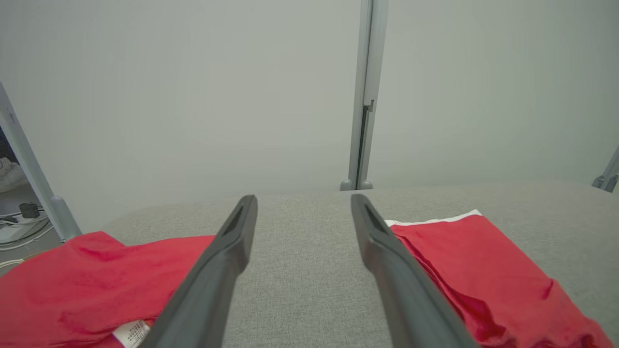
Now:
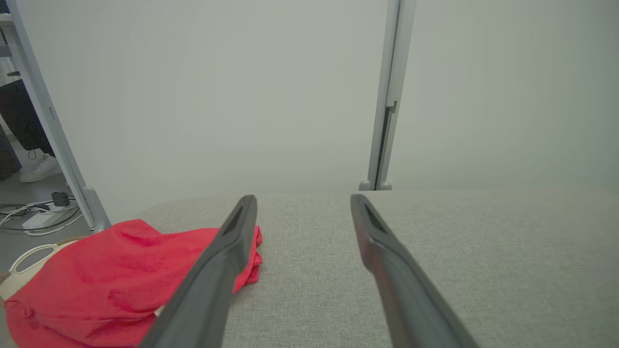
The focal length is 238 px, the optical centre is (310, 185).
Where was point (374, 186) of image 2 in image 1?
[355, 186]
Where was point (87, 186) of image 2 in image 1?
[55, 196]
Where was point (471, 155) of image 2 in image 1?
[448, 152]
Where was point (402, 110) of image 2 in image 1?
[379, 109]
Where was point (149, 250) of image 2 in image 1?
[108, 265]
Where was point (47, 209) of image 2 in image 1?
[15, 221]
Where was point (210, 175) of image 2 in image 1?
[186, 180]
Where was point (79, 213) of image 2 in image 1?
[50, 225]
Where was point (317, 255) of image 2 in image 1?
[292, 261]
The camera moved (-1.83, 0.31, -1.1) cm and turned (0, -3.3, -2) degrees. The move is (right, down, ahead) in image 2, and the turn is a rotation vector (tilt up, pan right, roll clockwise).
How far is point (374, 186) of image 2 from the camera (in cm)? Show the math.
Same point in image 1: (355, 186)
Lens distortion: small
Corrected for the turn = (355, 186) rotated by (0, 3.3, 2) degrees = (369, 188)
Disparity in x = 369 - 374 = -5 px, too small to triangulate
Depth ≈ 83.8 cm
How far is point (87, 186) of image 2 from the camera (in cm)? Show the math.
Same point in image 1: (55, 196)
Lens distortion: too large to triangulate
Depth ≈ 78.9 cm
